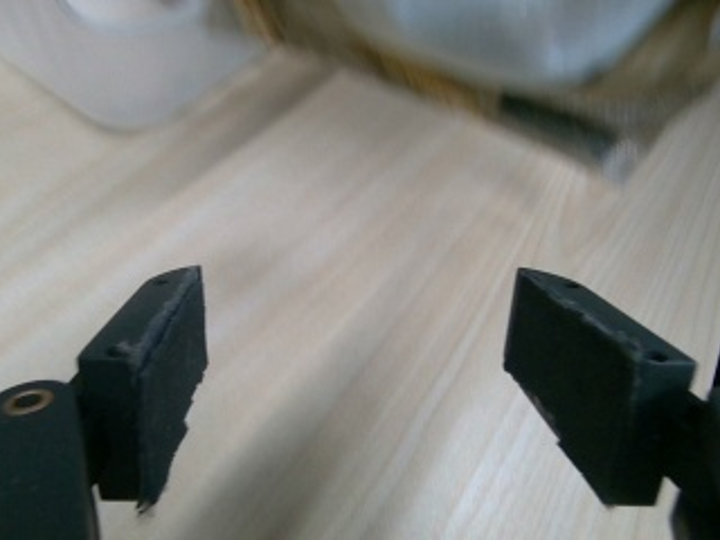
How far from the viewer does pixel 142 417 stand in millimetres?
65

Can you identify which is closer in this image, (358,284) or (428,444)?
(428,444)

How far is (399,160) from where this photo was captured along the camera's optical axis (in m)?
0.21

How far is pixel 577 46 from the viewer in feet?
0.46

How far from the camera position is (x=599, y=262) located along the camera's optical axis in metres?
0.21

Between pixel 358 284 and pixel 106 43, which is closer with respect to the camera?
pixel 106 43

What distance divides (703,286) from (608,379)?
18.2cm

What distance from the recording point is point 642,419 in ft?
0.24

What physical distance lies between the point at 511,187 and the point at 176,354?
0.596ft

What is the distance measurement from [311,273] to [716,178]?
0.22m

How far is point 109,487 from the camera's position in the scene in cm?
6.6

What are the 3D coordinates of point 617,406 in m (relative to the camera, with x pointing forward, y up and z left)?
(0.074, -0.020, -0.037)

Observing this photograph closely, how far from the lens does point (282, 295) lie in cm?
16.7

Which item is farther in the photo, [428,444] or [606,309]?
[428,444]

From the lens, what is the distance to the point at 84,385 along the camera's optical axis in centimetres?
6.3

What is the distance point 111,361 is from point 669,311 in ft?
0.70

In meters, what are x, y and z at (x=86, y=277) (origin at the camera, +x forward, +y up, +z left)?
(0.151, -0.003, 0.089)
